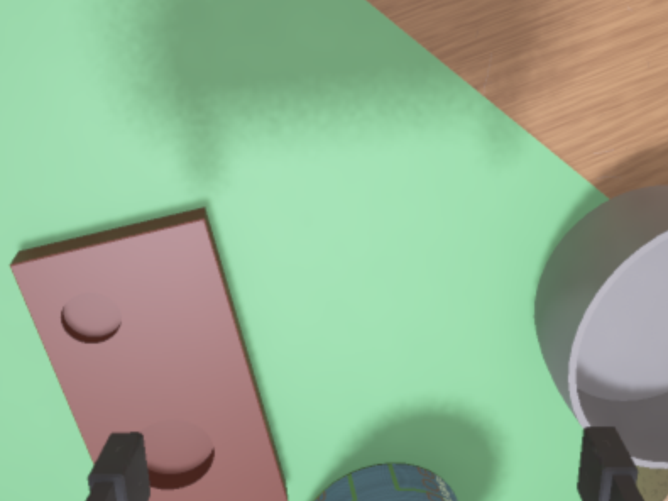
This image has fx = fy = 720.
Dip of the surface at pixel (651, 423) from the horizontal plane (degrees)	84°
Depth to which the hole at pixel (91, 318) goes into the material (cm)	0.5 centimetres
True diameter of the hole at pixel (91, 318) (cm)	2.0 centimetres
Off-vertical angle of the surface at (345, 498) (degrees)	0°
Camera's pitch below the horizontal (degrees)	65°
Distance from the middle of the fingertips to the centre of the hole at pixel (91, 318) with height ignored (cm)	7.9 centimetres
